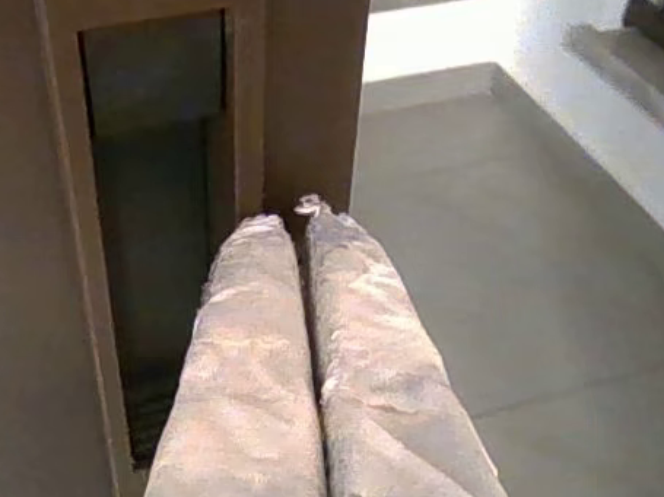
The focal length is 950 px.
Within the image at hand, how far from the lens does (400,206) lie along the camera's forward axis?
1916 mm

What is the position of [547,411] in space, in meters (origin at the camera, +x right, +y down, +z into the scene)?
(0.342, 0.267, 1.574)

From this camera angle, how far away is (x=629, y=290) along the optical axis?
1789 millimetres

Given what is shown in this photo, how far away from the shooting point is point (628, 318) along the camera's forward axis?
173.4cm

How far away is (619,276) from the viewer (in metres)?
1.814

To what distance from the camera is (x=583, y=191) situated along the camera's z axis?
1.969 m

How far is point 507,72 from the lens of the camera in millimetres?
2214

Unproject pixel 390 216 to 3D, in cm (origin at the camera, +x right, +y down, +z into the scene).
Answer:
(10.6, -6.0, 189.1)

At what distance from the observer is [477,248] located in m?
1.844

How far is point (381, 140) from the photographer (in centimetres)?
205.3

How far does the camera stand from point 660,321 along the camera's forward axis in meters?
1.731
